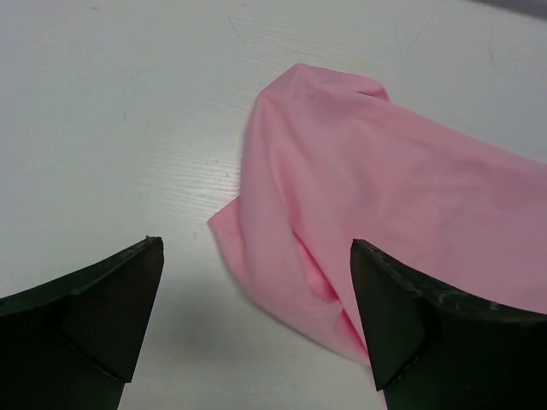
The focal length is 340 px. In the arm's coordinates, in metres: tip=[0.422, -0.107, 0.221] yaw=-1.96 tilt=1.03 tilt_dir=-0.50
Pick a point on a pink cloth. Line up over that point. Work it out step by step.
Pink cloth: pixel (343, 166)
Going straight down, the gripper lands at: (229, 250)
Offset right in the picture ≈ 0.127 m
Offset up in the picture ≈ 0.095 m
Picture right, in the arm's axes = (cos(yaw), sin(yaw)) = (cos(-1.96), sin(-1.96)) = (-0.379, -0.925)
Picture up, in the arm's axes = (-sin(yaw), cos(yaw)) = (0.925, -0.379)
Move = offset right × picture right + offset up × picture up = 0.127 × (-0.379, -0.925) + 0.095 × (0.925, -0.379) = (0.040, -0.153) m
Goal = tip + move = (0.422, -0.107) + (0.040, -0.153) = (0.462, -0.260) m
Distance to move = √(0.040² + (-0.153)²) = 0.158 m
Already lined up (within 0.02 m)? 0.158 ≥ 0.02, so no
